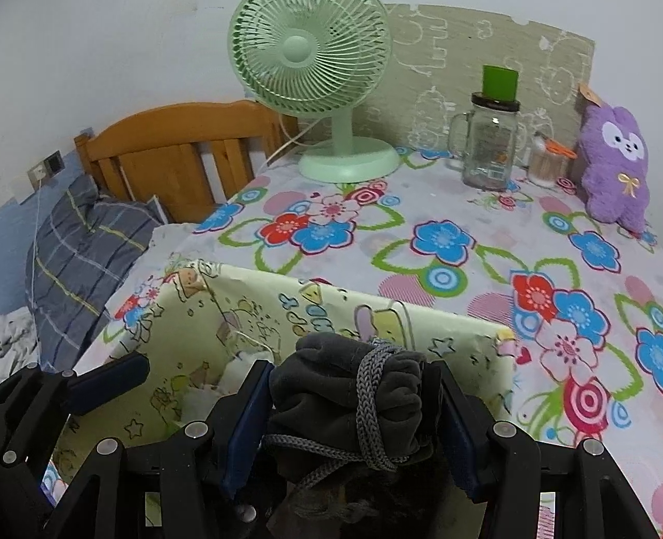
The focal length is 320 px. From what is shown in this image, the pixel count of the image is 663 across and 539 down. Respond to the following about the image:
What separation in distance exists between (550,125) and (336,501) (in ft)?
2.039

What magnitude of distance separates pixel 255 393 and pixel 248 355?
12.6 cm

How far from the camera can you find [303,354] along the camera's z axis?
0.109 m

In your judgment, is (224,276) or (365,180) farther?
(365,180)

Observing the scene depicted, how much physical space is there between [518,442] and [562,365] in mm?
212

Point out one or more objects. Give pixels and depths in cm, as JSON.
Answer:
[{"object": "yellow cartoon-print box", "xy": [249, 289], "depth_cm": 18.4}]

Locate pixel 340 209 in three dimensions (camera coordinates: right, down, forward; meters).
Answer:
(0.011, -0.080, 0.417)

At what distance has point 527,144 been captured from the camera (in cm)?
47.1

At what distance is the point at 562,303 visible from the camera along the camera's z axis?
0.257 meters

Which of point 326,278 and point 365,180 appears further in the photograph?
point 365,180

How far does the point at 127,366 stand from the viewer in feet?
0.445

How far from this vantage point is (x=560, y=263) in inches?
11.79

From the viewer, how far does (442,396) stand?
0.091 metres

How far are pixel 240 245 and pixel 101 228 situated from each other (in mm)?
719

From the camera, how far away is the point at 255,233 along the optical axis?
393 millimetres

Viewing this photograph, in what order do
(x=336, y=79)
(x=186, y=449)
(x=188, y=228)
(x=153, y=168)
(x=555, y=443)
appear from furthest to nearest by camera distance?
(x=153, y=168) > (x=188, y=228) > (x=336, y=79) > (x=555, y=443) > (x=186, y=449)

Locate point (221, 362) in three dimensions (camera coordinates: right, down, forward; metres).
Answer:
(-0.083, 0.068, 0.221)

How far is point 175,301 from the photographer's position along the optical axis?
18.2 centimetres
